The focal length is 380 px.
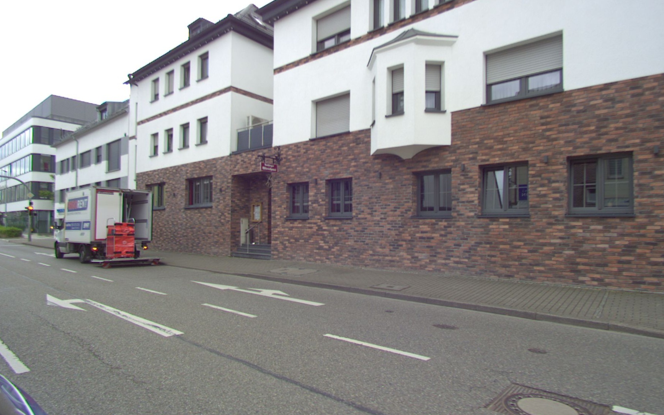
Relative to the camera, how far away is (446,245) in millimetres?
10077

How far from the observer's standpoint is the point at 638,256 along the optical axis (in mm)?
7542

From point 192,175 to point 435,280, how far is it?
43.4 ft

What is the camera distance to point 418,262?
10607 millimetres

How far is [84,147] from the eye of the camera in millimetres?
32686

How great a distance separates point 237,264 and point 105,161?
2118cm

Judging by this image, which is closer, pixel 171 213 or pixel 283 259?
pixel 283 259

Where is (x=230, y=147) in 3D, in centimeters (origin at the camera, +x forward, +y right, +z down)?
(1653, -441, -254)

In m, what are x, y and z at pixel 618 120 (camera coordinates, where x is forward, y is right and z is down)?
(7.87, 5.84, -1.72)

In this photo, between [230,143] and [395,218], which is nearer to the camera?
[395,218]

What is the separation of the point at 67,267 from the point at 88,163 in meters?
22.3

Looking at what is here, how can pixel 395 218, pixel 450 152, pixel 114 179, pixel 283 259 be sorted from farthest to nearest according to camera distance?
pixel 114 179 → pixel 283 259 → pixel 395 218 → pixel 450 152

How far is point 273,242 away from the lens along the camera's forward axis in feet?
53.8

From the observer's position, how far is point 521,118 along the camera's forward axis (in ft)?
29.7

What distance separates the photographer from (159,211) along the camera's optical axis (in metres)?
20.3

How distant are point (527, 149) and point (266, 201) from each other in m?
10.5

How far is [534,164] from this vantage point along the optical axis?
8791 mm

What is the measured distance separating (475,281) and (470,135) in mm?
3602

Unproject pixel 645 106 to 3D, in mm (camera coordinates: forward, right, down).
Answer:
(7577, 6148, -1913)

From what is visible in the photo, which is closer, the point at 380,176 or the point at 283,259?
the point at 380,176

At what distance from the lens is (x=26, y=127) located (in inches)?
2104

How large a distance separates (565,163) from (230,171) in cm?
1236

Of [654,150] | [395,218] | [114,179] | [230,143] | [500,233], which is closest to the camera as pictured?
[654,150]
